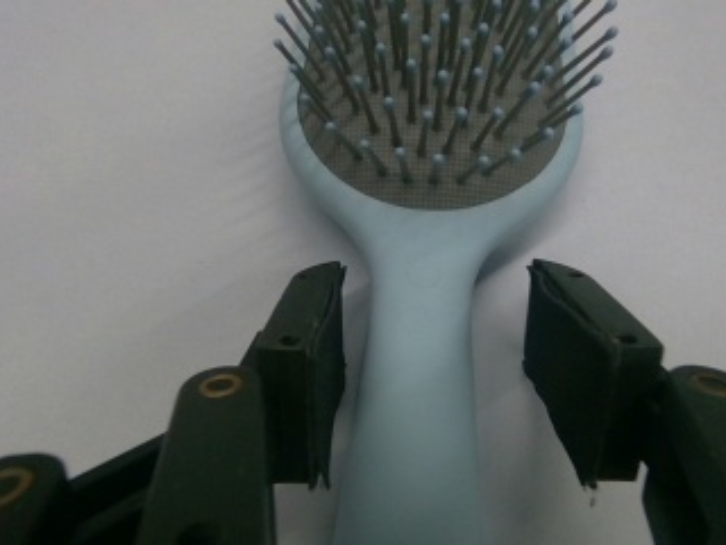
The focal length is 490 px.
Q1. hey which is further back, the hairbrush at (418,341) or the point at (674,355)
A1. point at (674,355)

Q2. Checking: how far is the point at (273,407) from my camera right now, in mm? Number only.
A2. 69

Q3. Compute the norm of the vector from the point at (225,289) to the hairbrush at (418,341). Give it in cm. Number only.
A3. 5.6

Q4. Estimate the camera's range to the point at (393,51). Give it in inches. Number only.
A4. 3.6

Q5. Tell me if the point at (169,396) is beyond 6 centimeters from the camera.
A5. yes

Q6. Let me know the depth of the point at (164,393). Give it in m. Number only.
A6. 0.110

